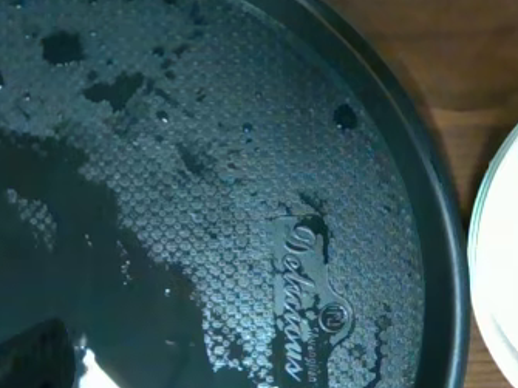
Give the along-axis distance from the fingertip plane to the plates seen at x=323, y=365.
11.5 centimetres
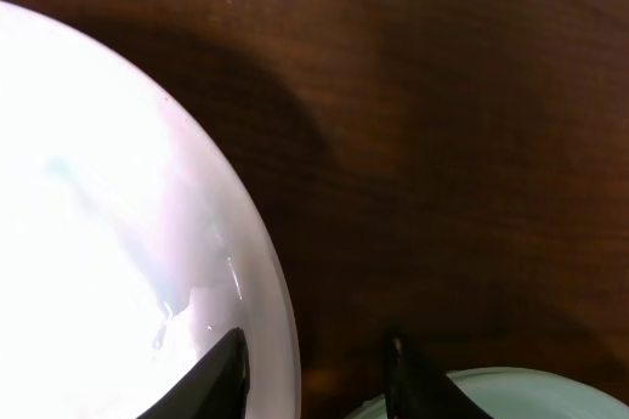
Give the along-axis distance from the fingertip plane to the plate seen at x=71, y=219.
3.9 centimetres
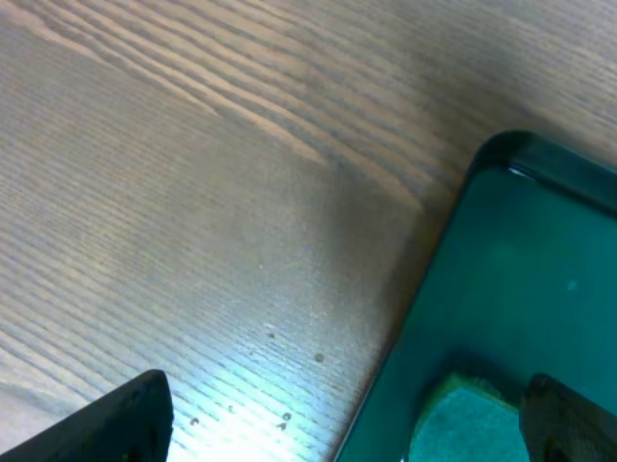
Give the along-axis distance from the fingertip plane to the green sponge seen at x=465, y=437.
7.8 centimetres
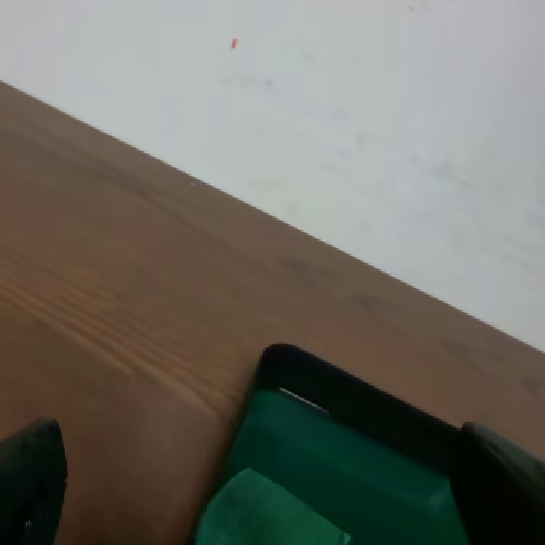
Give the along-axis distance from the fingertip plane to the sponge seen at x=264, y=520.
9.4 centimetres
